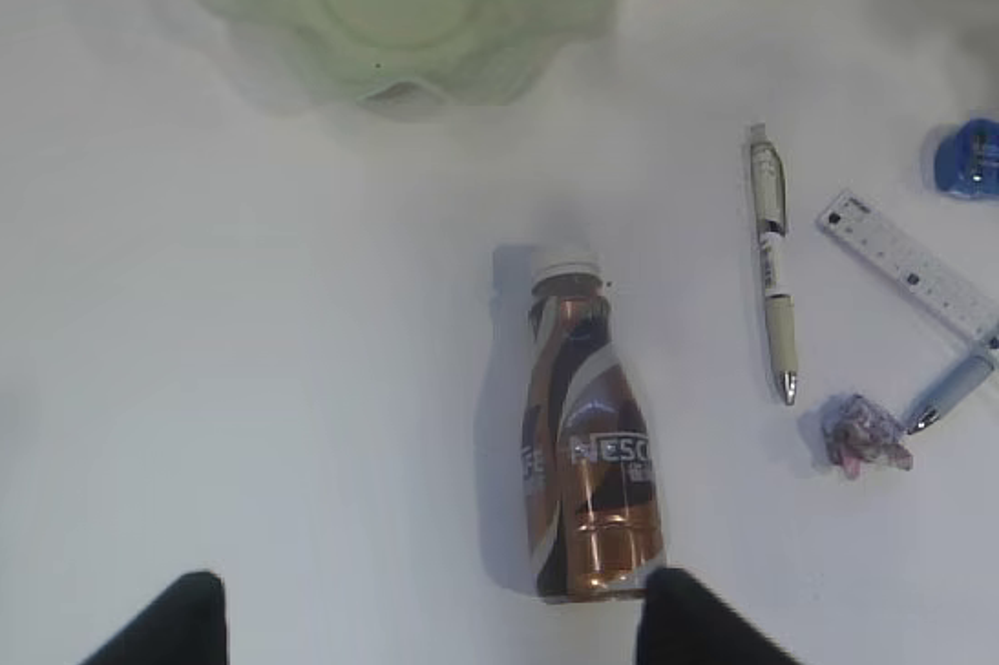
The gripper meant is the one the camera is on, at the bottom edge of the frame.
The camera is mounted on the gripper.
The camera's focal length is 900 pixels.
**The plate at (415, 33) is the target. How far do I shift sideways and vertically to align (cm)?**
left 0.6, up 8.1

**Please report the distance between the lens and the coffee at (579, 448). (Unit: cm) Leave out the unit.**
38.5

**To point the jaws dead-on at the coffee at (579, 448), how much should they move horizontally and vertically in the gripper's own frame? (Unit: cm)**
right 6.6, down 8.6

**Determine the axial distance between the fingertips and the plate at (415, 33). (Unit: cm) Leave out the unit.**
41.3

